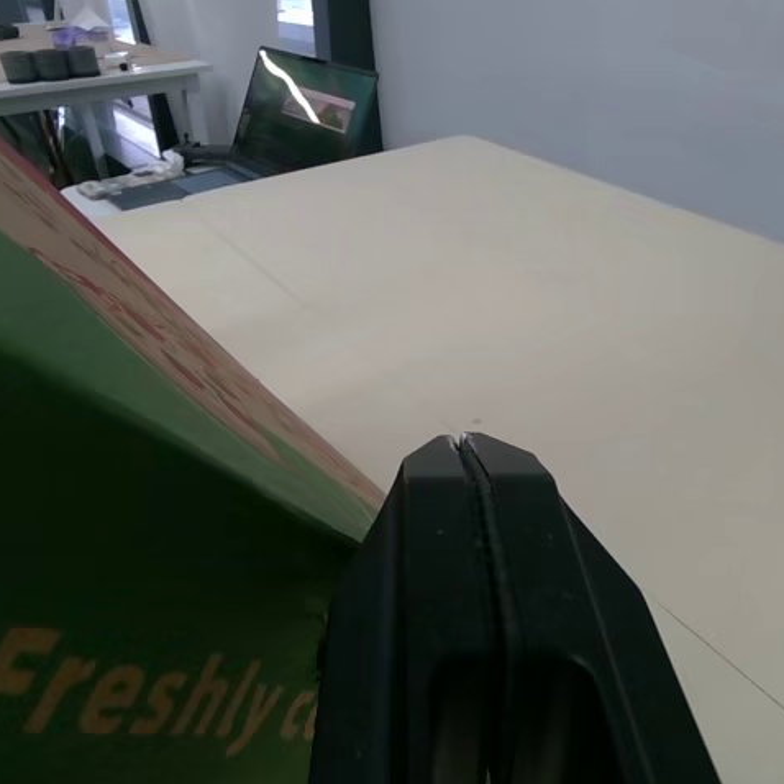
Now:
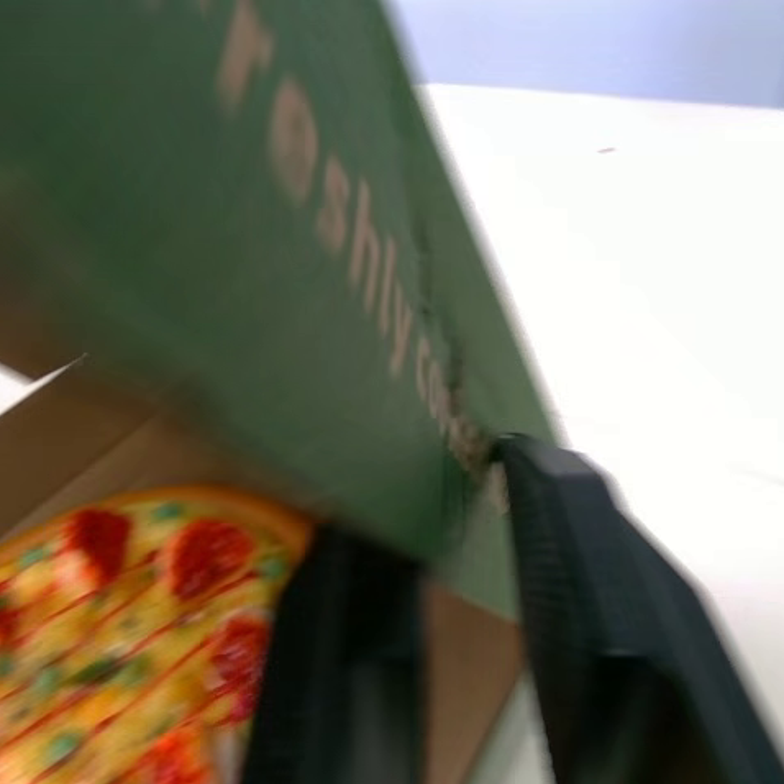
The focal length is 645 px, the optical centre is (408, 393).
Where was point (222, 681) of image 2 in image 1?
hidden
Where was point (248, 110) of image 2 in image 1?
moved
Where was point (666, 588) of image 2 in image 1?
on the gripper
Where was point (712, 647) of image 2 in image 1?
on the gripper
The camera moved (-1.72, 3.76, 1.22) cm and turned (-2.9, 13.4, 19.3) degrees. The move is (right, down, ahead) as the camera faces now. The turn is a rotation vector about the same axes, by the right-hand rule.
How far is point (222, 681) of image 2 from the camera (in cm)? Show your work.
Same point in image 1: hidden, so can't triangulate
Depth by eye ≈ 19.4 cm
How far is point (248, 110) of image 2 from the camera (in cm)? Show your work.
Same point in image 1: it moved, so can't triangulate
Depth by eye ≈ 6.3 cm
